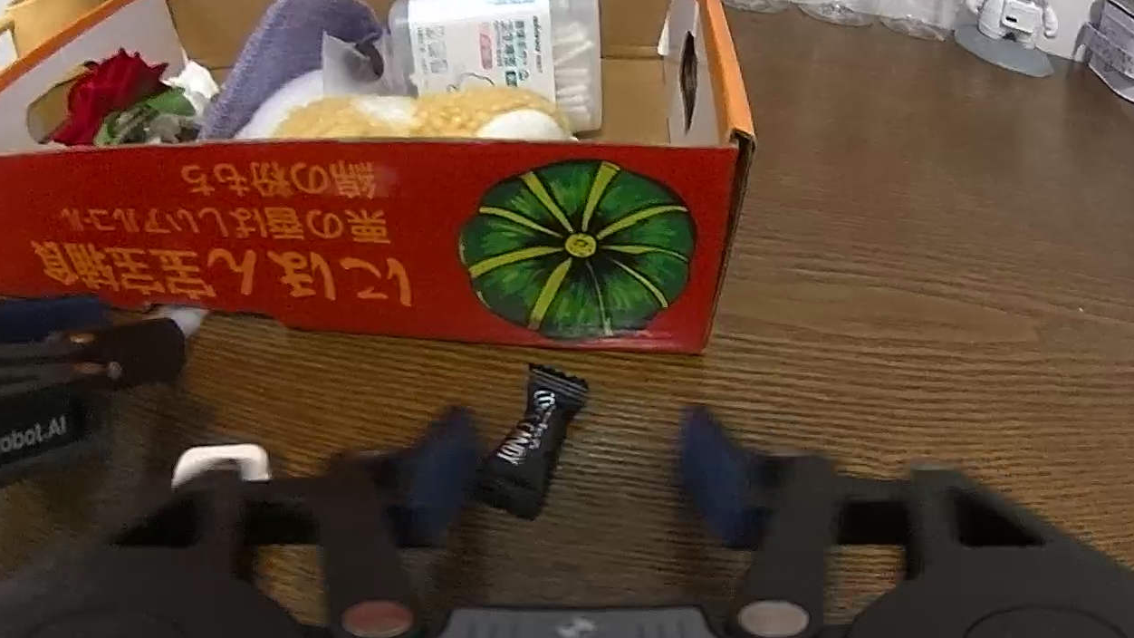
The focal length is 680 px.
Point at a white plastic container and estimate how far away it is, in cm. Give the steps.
Location: (533, 35)
Endpoints: (392, 57), (601, 54)
Span in pixels = sqrt((601 - 392)^2 + (57 - 54)^2) = 209 px
Actual span: about 8.3 cm
Depth = focal length * actual span / span in pixels = 680 * 8.3 / 209 = 27.0 cm
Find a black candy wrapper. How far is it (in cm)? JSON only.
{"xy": [519, 469], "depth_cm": 15.5}
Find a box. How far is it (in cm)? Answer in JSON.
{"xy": [604, 244], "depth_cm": 16.5}
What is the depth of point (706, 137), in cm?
18.9
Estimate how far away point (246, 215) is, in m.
0.167
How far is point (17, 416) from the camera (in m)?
0.094
